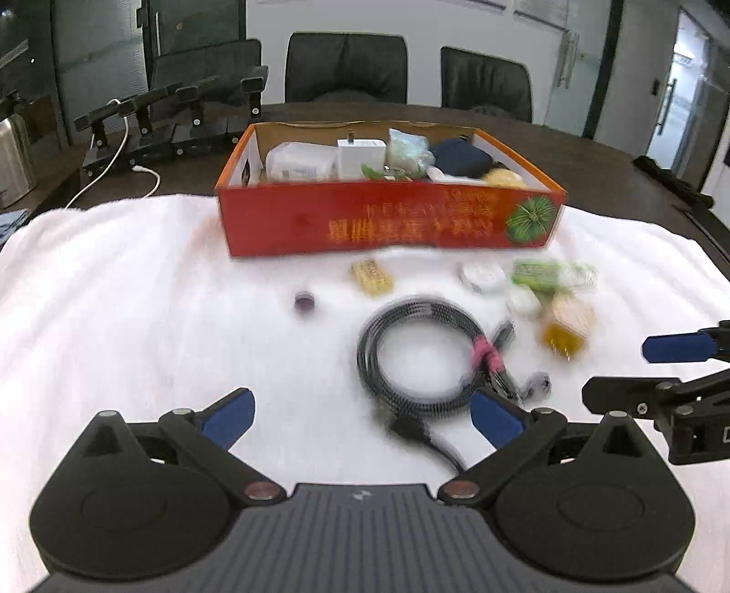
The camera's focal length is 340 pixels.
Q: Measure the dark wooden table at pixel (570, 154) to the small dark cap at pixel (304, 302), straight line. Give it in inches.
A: 30.9 inches
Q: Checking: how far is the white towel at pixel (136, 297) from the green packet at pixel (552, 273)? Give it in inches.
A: 13.7 inches
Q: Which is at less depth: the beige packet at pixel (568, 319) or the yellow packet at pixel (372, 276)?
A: the beige packet
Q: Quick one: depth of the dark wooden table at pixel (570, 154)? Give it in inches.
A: 26.3 inches
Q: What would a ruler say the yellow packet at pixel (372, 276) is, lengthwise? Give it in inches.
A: 1.5 inches
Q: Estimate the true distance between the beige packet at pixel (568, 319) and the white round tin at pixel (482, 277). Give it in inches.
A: 3.4 inches
